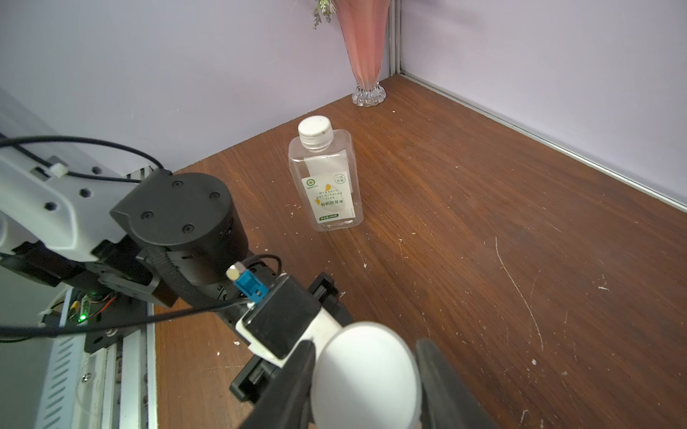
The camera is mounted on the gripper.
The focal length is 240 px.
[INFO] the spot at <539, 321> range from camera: 28.3 centimetres
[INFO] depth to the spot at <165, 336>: 32.0 centimetres
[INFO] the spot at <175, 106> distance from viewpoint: 51.2 centimetres
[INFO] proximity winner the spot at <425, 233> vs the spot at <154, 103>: The spot at <425, 233>
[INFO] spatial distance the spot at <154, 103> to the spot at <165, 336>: 43.5 centimetres
